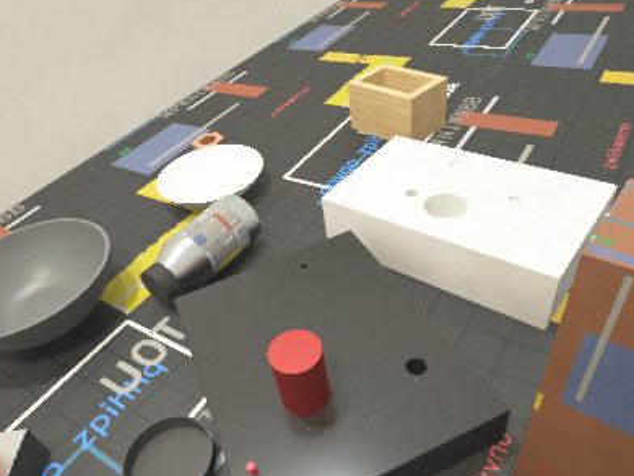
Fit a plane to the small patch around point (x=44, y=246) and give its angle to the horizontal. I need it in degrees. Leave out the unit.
60
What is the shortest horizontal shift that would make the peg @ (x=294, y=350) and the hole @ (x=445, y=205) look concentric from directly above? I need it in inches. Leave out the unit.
7
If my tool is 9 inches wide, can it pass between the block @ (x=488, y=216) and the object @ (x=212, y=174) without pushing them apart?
No
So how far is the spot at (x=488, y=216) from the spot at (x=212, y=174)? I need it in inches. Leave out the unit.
12
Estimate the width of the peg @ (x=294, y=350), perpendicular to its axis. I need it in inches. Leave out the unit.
1
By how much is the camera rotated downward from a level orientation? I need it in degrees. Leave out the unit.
38
